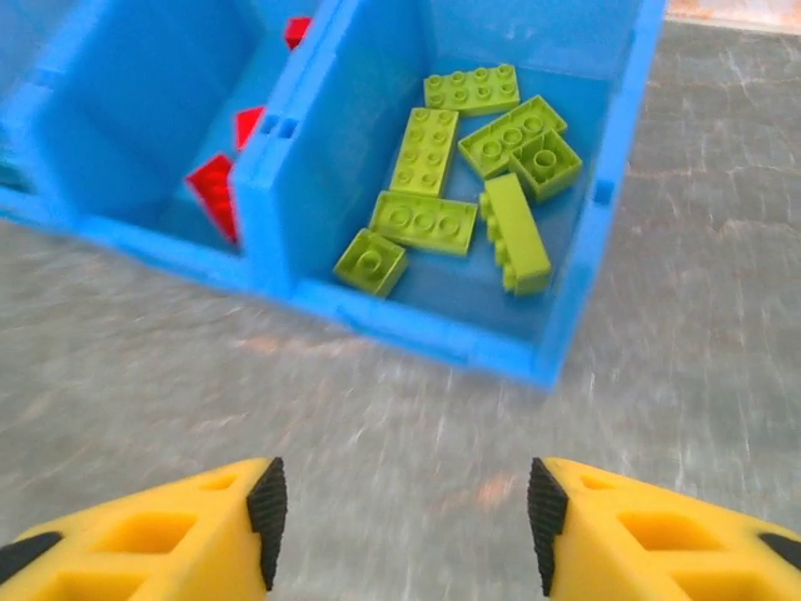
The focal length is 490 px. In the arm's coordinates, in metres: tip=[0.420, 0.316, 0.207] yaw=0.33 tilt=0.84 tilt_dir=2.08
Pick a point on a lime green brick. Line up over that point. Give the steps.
Lime green brick: at (421, 222)
Spot straight below the gripper: (472, 485)
Offset right in the image ≈ -0.023 m
Offset up in the image ≈ 0.153 m
Image right, in the arm's axes = (cos(yaw), sin(yaw)) = (cos(0.33), sin(0.33)) = (0.946, 0.324)
Image up, in the arm's axes = (-sin(yaw), cos(yaw)) = (-0.324, 0.946)
Move = offset right × image right + offset up × image up = -0.023 × (0.946, 0.324) + 0.153 × (-0.324, 0.946) = (-0.071, 0.137) m
Target = tip + move = (0.420, 0.316) + (-0.071, 0.137) = (0.349, 0.453) m
Length of the move = √((-0.071)² + 0.137²) = 0.154 m
Already lined up (within 0.02 m)? 0.154 ≥ 0.02, so no
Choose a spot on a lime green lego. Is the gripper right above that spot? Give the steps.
Lime green lego: at (427, 149)
Spot straight below the gripper: (472, 485)
Offset right in the image ≈ -0.017 m
Offset up in the image ≈ 0.203 m
Image right, in the arm's axes = (cos(yaw), sin(yaw)) = (cos(0.33), sin(0.33)) = (0.946, 0.324)
Image up, in the arm's axes = (-sin(yaw), cos(yaw)) = (-0.324, 0.946)
Move = offset right × image right + offset up × image up = -0.017 × (0.946, 0.324) + 0.203 × (-0.324, 0.946) = (-0.082, 0.187) m
Target = tip + move = (0.420, 0.316) + (-0.082, 0.187) = (0.338, 0.503) m
Length of the move = √((-0.082)² + 0.187²) = 0.204 m
Lined up (within 0.02 m)? 0.204 ≥ 0.02, so no
